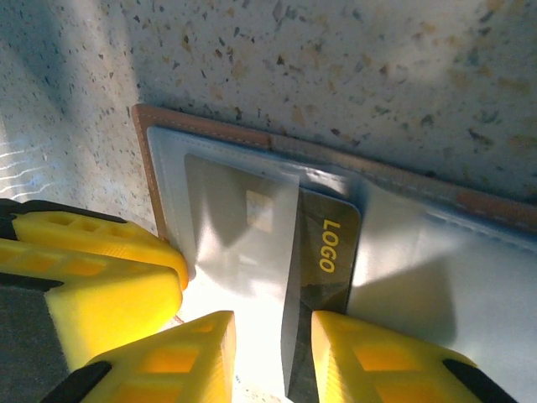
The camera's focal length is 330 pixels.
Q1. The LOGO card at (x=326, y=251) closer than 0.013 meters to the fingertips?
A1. no

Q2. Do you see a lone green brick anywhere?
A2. no

